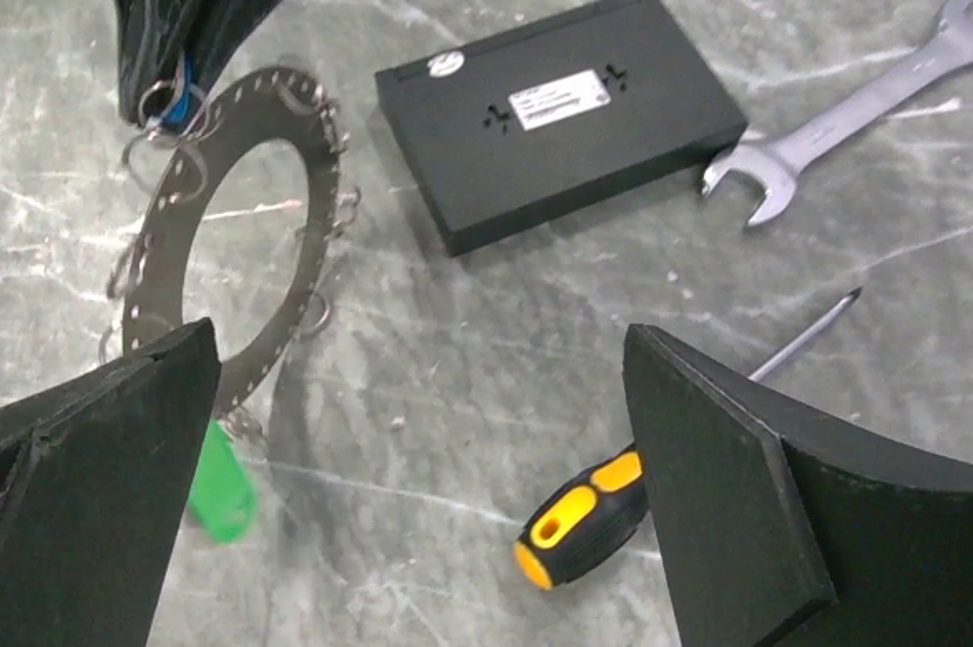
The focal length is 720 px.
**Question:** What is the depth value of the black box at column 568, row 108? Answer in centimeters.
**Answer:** approx. 35.3 cm

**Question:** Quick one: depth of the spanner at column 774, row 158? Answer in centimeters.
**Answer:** approx. 36.0 cm

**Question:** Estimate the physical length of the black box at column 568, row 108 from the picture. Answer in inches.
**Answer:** approx. 6.3 in

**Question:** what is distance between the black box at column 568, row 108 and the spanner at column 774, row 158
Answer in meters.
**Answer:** approx. 0.107 m

